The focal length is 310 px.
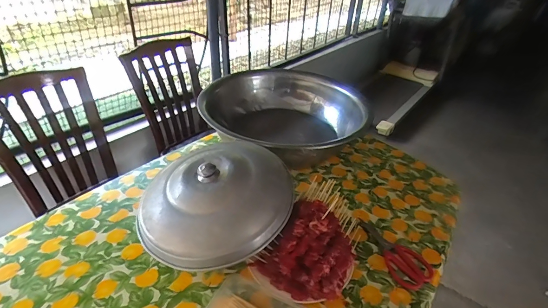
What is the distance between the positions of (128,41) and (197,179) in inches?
44.81

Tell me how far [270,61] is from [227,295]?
213.4 cm

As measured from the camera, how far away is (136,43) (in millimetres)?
1533

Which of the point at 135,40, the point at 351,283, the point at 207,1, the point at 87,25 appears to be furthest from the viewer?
the point at 207,1

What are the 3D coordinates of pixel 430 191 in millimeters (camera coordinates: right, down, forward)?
(513, 123, 1033)

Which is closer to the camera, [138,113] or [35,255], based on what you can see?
[35,255]

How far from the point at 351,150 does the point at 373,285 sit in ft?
1.87

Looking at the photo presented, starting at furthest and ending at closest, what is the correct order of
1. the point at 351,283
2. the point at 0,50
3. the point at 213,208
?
the point at 0,50
the point at 351,283
the point at 213,208

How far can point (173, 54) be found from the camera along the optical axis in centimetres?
156.1

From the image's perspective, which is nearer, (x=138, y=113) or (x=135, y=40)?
(x=135, y=40)

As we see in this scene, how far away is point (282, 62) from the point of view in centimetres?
266.5

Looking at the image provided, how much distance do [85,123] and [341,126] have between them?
1.07m

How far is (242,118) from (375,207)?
2.038 ft

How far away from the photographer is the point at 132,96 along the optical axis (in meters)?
1.66

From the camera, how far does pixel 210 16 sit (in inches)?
69.15

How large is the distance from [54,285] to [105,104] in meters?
1.13

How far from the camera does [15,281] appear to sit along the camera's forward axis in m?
0.68

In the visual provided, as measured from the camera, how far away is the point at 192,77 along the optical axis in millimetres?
1719

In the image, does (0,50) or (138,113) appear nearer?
(0,50)

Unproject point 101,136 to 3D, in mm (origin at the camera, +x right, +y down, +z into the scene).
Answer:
(-754, -78, 1371)

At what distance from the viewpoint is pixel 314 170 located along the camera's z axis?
1.05m

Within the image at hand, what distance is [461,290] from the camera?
5.163 ft

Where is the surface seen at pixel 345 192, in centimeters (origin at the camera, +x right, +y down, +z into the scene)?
(22.5, 12.2, 98.7)
